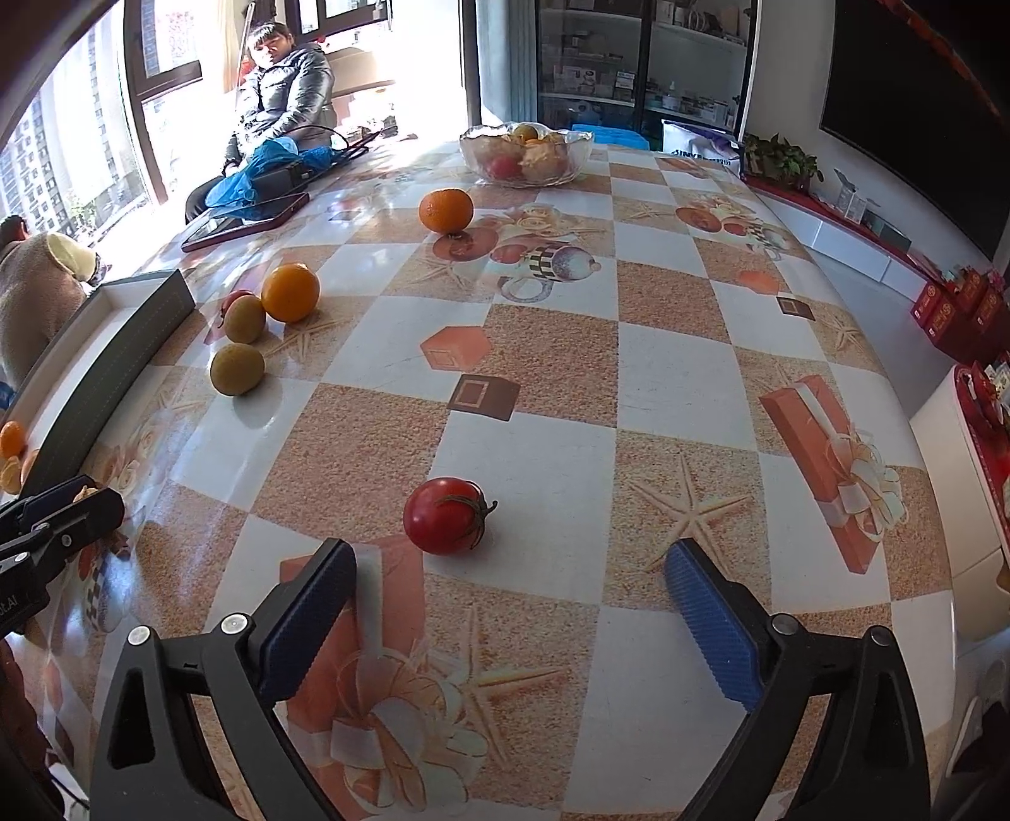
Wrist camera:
Q1. If a robot that mixes up left and right were told to grab the one on the left in this view, which of the red tomato at <447, 511> or the phone at <219, 226> would it grab?
A1. The red tomato.

Q2. Were the orange at <289, 297> swapped with the red tomato at <447, 511>, would the orange at <289, 297> move toward the right side of the frame?
A2. Yes.

Q3. Would the orange at <289, 297> take up less of the picture if it were relocated to the red tomato at <447, 511>'s position?
A3. No.

Q4. Someone ordered these by distance from the lens, farthest first: the orange at <289, 297>, then the red tomato at <447, 511>. Is that wrong or correct?
A4. Correct.

Q5. If the photo is rotated 90 degrees clockwise, which ends up farther right: the red tomato at <447, 511> or the orange at <289, 297>?
A5. The orange.

Q6. If the frame stays fixed, which way must the picture move to put the phone at <219, 226> in the centre, left or right?
A6. Right.

